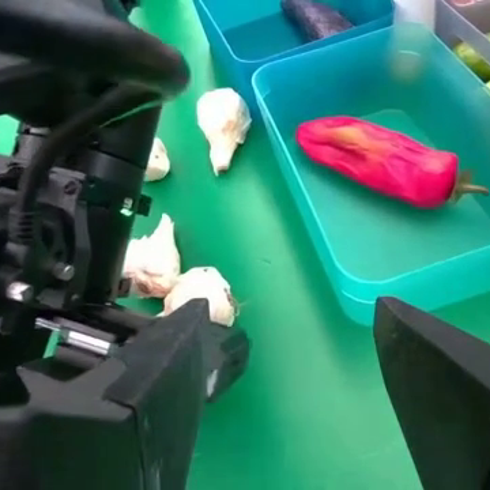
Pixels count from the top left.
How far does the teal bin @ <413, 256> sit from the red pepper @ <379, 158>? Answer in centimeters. 6.6
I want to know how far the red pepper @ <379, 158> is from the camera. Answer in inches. 11.2
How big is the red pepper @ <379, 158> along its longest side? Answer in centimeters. 12.2
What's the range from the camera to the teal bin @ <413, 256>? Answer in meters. 0.274
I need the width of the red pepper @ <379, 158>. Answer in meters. 0.041
